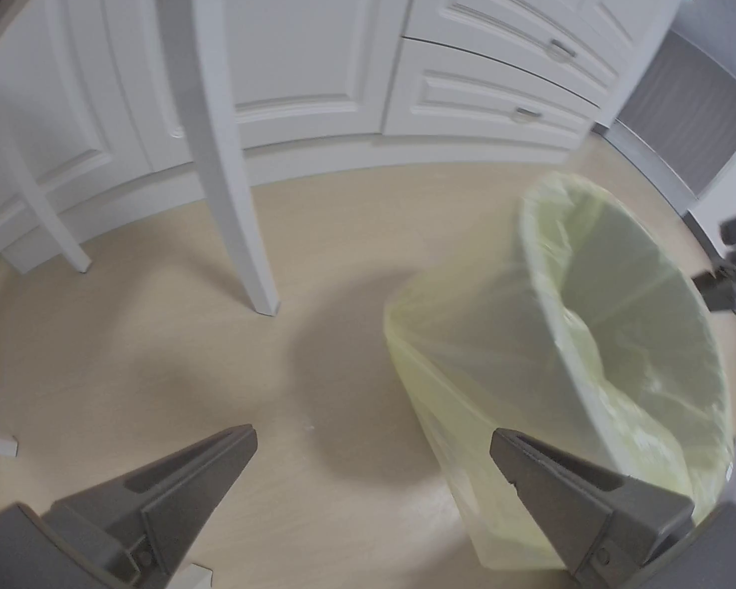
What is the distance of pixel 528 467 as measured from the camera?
2.45 inches

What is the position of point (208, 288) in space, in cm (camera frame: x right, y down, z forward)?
(-22.3, -1.0, 32.8)

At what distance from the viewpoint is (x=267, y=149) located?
15.54 inches

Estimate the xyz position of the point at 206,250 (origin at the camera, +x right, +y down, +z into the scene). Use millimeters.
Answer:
(-249, -70, 361)

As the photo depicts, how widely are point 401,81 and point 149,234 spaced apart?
0.504m

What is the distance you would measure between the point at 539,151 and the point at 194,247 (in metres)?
0.946

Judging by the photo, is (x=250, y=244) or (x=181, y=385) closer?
(x=250, y=244)

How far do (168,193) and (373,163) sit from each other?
401 mm

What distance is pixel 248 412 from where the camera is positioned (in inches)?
10.06

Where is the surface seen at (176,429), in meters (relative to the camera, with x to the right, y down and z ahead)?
(-0.217, 0.150, 0.229)

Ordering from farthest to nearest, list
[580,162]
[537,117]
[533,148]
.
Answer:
[580,162] → [533,148] → [537,117]

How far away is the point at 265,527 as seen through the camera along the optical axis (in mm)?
195

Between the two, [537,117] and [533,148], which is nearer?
[537,117]

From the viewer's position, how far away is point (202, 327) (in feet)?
0.976

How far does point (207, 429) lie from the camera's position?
23.7cm

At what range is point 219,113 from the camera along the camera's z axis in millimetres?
123

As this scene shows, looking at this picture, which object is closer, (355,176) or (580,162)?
(355,176)

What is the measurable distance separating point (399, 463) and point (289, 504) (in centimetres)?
12.5

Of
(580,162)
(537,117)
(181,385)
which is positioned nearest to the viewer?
(181,385)

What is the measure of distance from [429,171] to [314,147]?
0.270 metres

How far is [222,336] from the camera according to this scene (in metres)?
0.296

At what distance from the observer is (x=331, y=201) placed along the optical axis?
1.481 feet

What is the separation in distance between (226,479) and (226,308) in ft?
0.948
